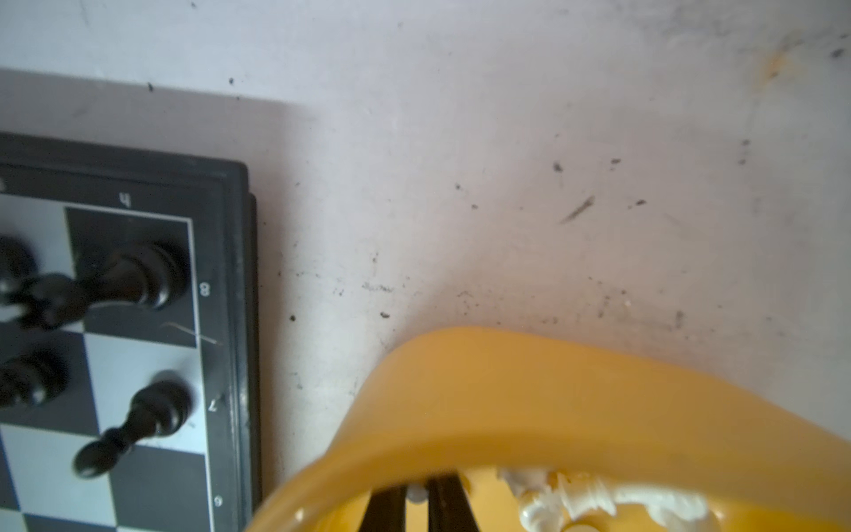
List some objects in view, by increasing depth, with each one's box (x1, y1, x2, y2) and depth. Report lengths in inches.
chess board: [0, 134, 259, 532], 3.2 in
black chess piece: [74, 381, 191, 478], 3.4 in

